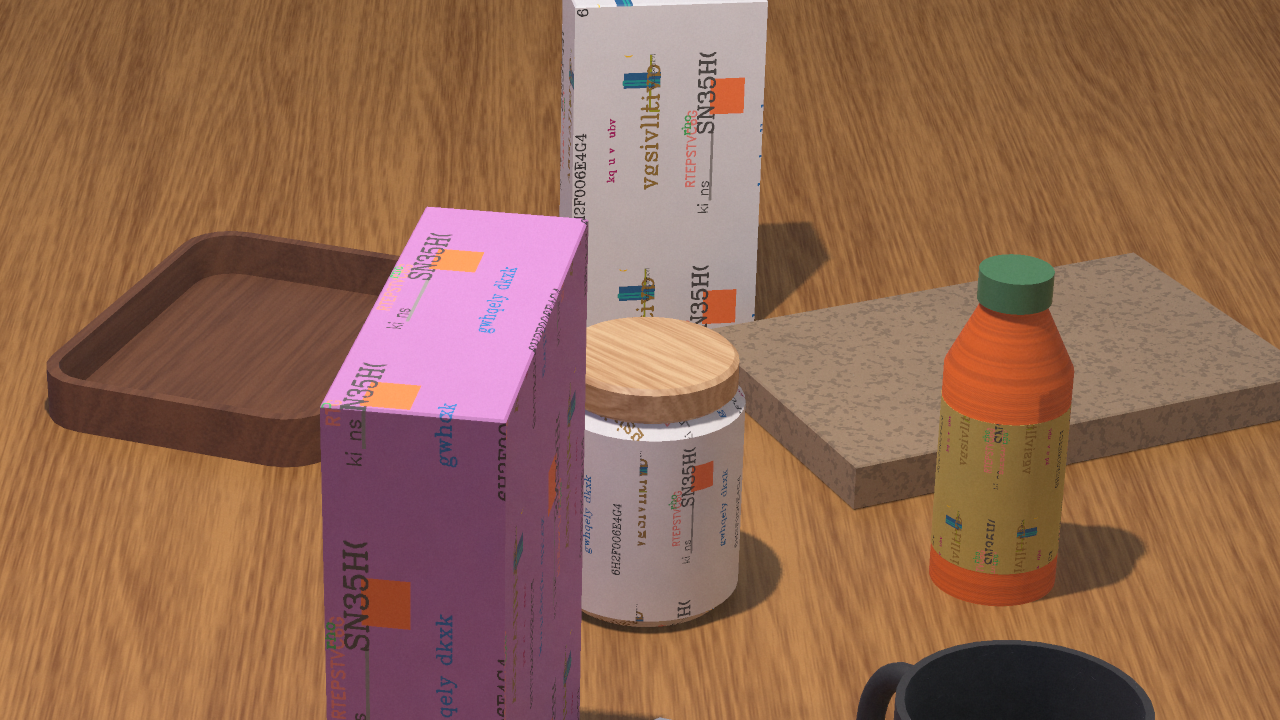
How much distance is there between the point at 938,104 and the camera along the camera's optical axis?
1.81 m

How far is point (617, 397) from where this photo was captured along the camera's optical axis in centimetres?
122.3

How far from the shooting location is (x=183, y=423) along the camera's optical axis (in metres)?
1.39

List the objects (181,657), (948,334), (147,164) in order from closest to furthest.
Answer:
(181,657)
(948,334)
(147,164)

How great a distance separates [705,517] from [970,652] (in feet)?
0.69

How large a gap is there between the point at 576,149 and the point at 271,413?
0.660 ft

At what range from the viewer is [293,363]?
1473mm

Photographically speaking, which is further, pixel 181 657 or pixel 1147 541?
pixel 1147 541

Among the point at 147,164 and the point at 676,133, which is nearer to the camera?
the point at 676,133

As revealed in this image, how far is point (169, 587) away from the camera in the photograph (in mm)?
1287

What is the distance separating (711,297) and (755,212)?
4.8cm

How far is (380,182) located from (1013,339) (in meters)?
0.53

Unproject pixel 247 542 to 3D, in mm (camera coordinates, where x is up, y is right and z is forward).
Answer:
(-77, -165, 1323)

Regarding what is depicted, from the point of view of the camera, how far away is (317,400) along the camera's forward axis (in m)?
1.44

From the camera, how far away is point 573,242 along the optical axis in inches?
42.86

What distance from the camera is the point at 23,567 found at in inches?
51.16

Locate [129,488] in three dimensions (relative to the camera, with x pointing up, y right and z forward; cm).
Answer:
(-5.6, -22.1, 136.4)

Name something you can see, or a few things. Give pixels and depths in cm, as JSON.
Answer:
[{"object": "jar", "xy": [660, 471], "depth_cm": 123.1}, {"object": "tray", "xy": [221, 348], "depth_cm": 148.6}]
